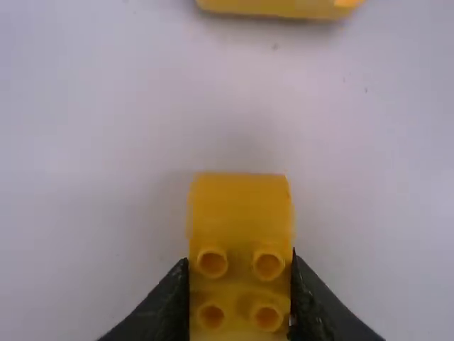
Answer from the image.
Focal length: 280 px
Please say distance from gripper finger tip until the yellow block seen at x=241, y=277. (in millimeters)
15 mm
